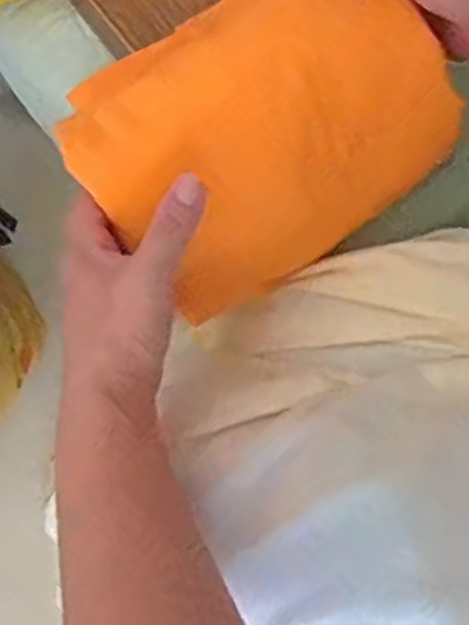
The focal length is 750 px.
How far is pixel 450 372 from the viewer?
412 mm

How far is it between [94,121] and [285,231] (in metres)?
0.122

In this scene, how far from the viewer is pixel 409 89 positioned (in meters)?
0.392

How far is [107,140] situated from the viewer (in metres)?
0.393

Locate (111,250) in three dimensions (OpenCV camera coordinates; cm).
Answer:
(-6.3, -3.3, 39.4)

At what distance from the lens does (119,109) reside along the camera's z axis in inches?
15.42

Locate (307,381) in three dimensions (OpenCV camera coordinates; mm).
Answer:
(40, 35, 417)

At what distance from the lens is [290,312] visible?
0.462 m

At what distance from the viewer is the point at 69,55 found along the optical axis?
19.88 inches

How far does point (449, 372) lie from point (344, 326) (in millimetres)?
64

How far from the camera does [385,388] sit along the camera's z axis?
410mm

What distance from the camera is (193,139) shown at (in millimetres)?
402

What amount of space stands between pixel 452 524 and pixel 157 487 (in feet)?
0.456

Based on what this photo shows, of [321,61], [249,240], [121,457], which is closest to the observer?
[121,457]

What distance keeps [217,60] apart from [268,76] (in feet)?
0.095

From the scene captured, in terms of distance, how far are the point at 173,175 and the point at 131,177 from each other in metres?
0.023

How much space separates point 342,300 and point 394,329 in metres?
0.036

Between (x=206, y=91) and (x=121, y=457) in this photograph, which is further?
(x=206, y=91)

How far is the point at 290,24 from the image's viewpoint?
0.377 metres

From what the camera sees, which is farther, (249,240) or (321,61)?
(249,240)

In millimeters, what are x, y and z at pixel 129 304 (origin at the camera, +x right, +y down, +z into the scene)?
(-49, -5, 361)

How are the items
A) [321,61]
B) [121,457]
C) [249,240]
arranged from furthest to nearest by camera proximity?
[249,240]
[321,61]
[121,457]
